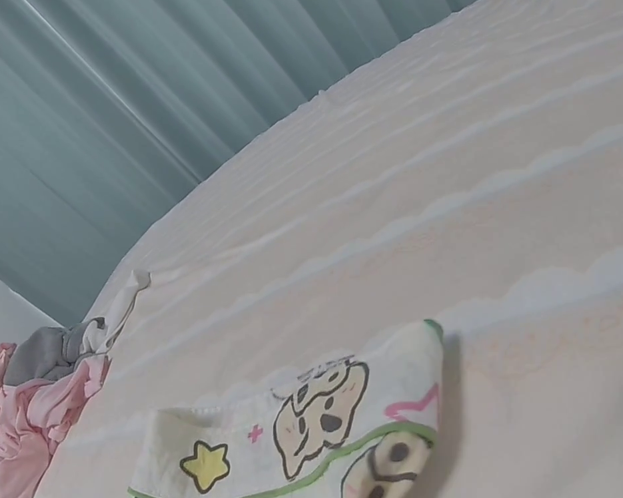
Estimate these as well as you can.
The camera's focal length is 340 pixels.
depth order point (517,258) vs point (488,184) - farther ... Point (488,184).
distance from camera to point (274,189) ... 41.4 cm.
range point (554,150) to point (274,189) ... 31.1 cm.
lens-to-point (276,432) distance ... 11.0 cm.
